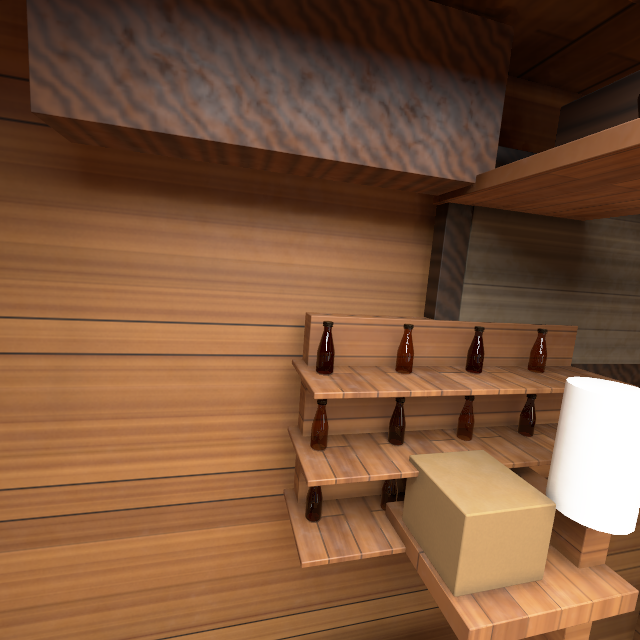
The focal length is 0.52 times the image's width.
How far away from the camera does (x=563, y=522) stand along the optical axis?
0.82 meters

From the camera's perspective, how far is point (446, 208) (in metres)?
0.97

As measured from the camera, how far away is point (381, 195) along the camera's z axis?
40.43 inches

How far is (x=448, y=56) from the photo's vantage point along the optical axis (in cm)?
76.7

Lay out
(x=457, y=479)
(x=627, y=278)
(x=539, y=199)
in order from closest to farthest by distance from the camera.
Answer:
(x=457, y=479) → (x=539, y=199) → (x=627, y=278)

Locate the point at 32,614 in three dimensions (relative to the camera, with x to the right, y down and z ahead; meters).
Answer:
(-0.796, 0.816, 0.965)

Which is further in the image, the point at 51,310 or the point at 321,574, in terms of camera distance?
the point at 321,574

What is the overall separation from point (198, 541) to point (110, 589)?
26.7 centimetres

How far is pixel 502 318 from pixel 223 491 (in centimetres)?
99.5

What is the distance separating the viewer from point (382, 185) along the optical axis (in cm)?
91.6

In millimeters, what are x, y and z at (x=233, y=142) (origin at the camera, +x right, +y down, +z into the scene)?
(-170, -349, 686)

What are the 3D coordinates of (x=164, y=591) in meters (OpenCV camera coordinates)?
(-0.469, 0.819, 1.052)

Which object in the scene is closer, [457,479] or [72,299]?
[457,479]

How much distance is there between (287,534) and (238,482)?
0.26 m

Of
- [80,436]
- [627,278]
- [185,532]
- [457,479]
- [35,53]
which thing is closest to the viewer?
[35,53]

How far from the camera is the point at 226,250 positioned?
37.10 inches

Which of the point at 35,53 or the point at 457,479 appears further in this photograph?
the point at 457,479

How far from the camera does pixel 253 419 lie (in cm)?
103.7

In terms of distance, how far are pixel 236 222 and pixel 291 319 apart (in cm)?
30.7

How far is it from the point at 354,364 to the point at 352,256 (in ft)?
1.05

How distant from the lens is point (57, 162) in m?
0.82

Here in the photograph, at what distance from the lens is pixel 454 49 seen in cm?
76.8

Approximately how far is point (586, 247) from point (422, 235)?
20.77 inches
